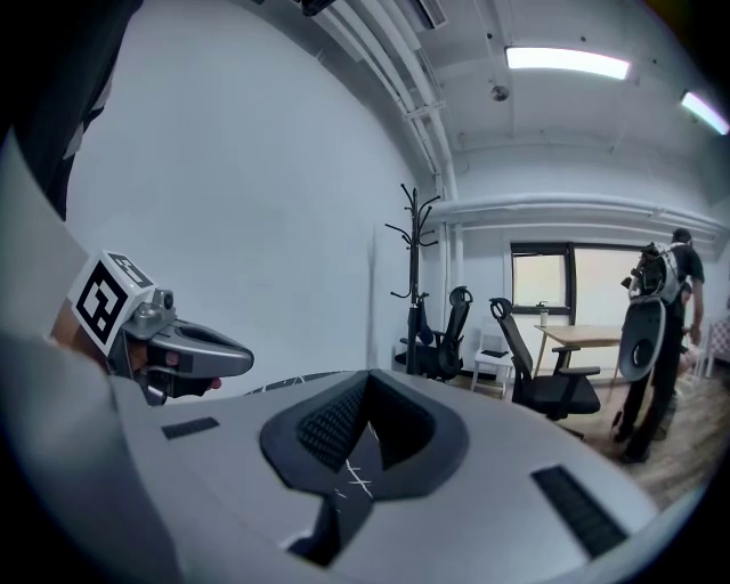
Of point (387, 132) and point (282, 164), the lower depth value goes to point (282, 164).
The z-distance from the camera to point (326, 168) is 85.6 cm.
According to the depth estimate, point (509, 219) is 171.3 cm from the camera.
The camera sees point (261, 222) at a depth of 58.7 cm.
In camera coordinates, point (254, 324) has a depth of 56.6 cm.
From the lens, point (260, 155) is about 54.3 cm away.
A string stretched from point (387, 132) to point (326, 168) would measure 128.4 cm.
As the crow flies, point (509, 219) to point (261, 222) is 250.4 cm.
